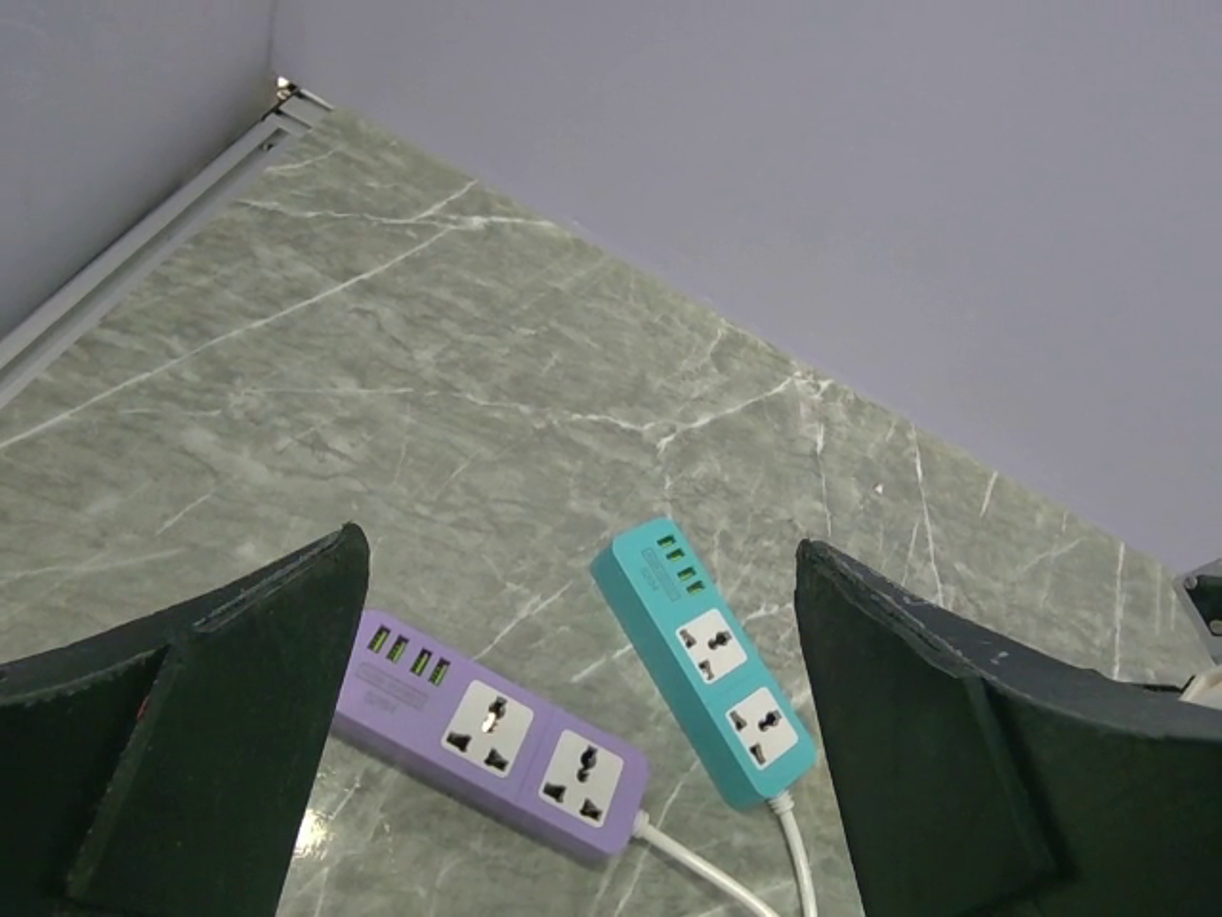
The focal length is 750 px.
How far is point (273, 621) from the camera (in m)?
0.109
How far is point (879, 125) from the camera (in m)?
0.480
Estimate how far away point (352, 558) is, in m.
0.143
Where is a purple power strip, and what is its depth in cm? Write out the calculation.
Location: (405, 692)
Endpoints: (459, 796), (517, 687)
Size in pixels = √((517 - 459)² + (796 - 687)²) = 123 px
Physical size ≈ 5.4 cm
Depth = focal length × physical size / size in pixels = 750 × 5.4 / 123 = 32.9 cm
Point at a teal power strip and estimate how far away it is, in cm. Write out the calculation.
Location: (749, 736)
Endpoints: (622, 533), (782, 792)
Size in pixels = √((782 - 622)² + (792 - 533)²) = 304 px
Physical size ≈ 15.8 cm
Depth = focal length × physical size / size in pixels = 750 × 15.8 / 304 = 39.0 cm
